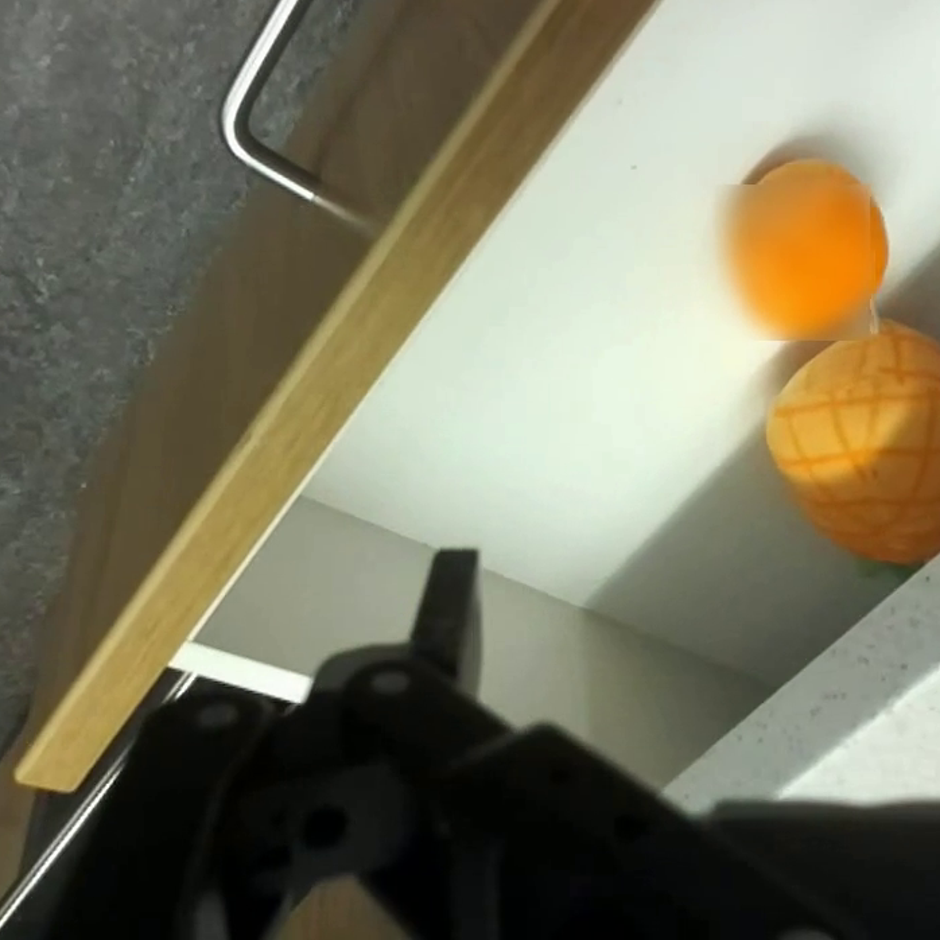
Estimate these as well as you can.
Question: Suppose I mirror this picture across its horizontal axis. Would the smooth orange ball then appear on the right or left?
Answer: Right.

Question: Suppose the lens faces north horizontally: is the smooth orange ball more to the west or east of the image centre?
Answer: East.

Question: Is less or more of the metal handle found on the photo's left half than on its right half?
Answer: More.

